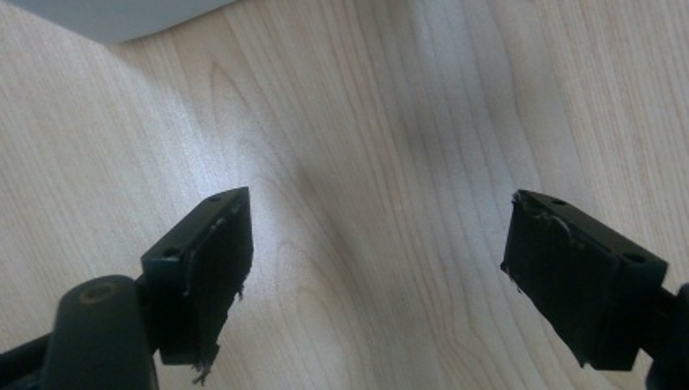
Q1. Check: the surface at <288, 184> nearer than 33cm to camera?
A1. yes

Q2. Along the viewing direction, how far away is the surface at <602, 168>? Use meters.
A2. 0.149m

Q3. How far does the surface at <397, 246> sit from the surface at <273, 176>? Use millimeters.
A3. 59mm

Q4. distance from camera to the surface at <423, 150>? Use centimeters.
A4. 14.5cm

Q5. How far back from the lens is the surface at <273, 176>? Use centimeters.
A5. 14.3cm

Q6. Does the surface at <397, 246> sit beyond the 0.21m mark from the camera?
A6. no

